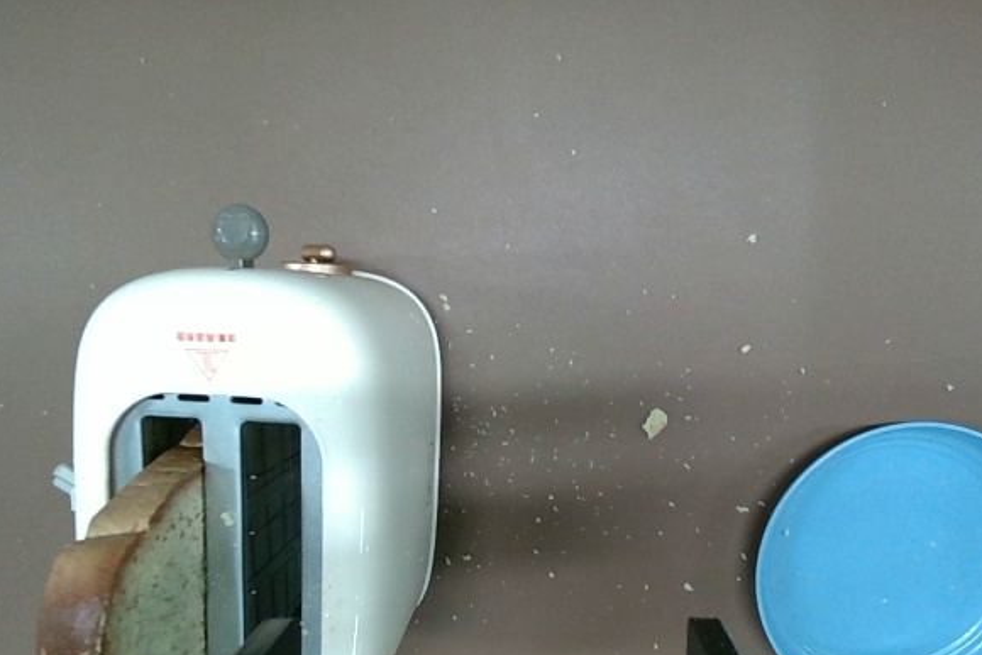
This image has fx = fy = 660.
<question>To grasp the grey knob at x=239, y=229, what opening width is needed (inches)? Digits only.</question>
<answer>0.9</answer>
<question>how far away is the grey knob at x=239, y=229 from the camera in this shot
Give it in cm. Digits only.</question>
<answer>27.2</answer>
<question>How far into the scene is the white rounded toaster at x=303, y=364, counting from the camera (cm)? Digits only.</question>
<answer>26.1</answer>
